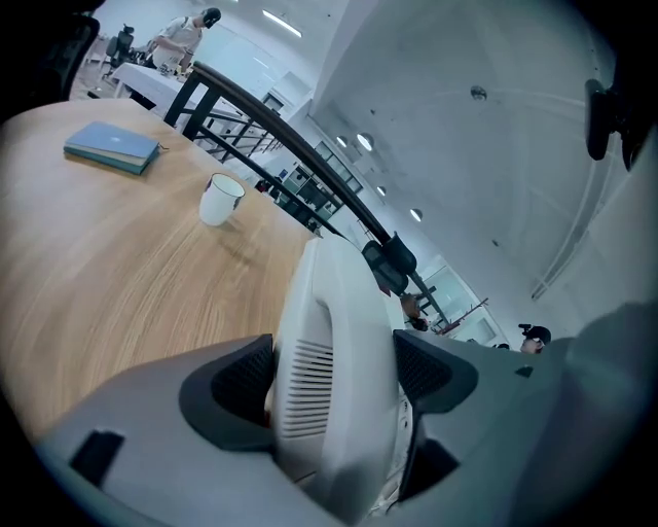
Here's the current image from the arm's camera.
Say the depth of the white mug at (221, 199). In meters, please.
0.245 m
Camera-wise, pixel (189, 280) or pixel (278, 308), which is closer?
Pixel (189, 280)
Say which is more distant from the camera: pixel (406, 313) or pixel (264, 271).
Pixel (406, 313)
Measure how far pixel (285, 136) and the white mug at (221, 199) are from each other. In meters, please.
0.510 m
